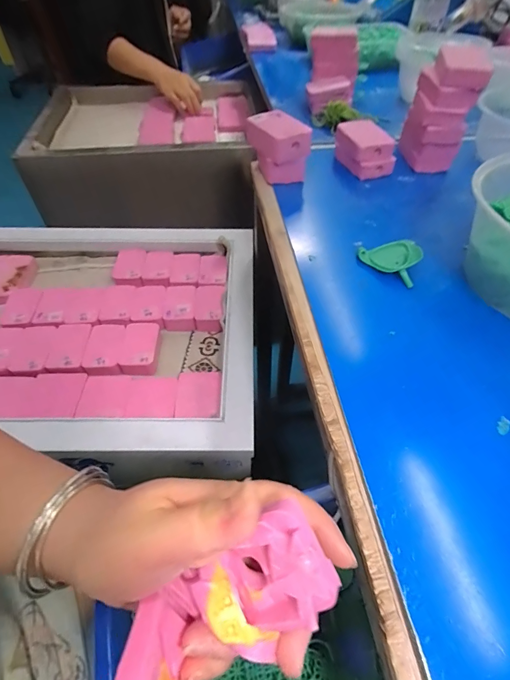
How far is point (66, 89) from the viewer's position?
2.993 feet

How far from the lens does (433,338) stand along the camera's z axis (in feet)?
0.917

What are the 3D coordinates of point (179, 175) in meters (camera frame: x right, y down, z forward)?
(-0.157, -0.344, 0.756)

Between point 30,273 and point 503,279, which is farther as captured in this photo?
point 30,273

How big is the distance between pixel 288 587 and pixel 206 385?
322mm

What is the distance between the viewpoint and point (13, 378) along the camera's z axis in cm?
46.3

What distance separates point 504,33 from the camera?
75.5cm

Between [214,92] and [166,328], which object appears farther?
[214,92]

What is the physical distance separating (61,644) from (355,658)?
0.205m

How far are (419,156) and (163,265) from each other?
398mm

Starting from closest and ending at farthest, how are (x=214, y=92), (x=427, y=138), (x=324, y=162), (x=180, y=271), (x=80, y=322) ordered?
(x=427, y=138) → (x=324, y=162) → (x=80, y=322) → (x=180, y=271) → (x=214, y=92)

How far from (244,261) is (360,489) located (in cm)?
43.5

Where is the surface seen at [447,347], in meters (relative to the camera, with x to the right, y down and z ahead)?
(0.146, 0.006, 0.275)

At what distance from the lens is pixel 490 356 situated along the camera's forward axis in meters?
0.267

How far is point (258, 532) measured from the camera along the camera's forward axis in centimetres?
15.4

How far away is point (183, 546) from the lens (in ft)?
0.475

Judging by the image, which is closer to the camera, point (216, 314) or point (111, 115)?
point (216, 314)

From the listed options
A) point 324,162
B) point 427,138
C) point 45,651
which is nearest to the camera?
point 45,651

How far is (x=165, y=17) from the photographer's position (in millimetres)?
1122

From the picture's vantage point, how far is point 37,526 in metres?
0.179

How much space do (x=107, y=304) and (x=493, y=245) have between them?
0.479 metres

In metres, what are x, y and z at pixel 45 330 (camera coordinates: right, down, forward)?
(-0.292, -0.014, 0.502)

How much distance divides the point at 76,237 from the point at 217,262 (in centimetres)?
25.0
